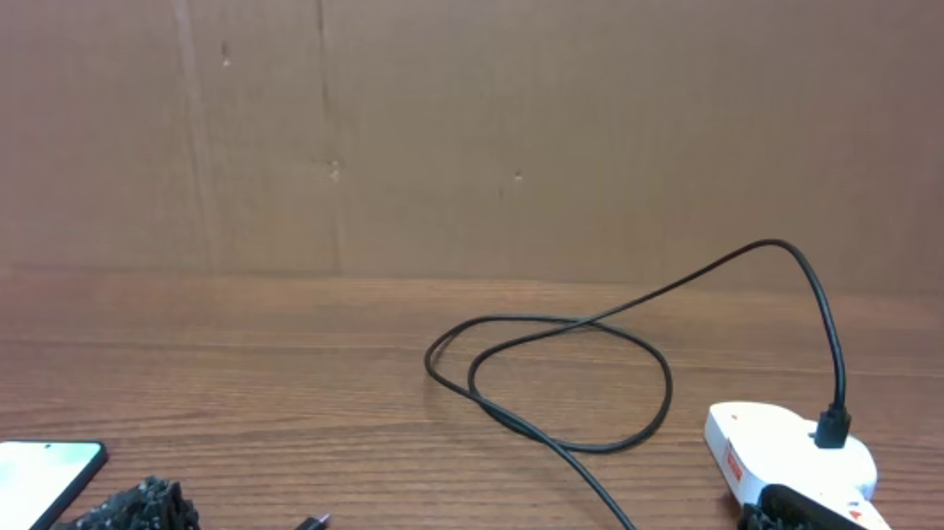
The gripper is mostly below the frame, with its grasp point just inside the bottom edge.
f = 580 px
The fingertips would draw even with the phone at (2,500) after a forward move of 17.5cm.
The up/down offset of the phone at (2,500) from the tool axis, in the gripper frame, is 16.8cm down.
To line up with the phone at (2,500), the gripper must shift left.
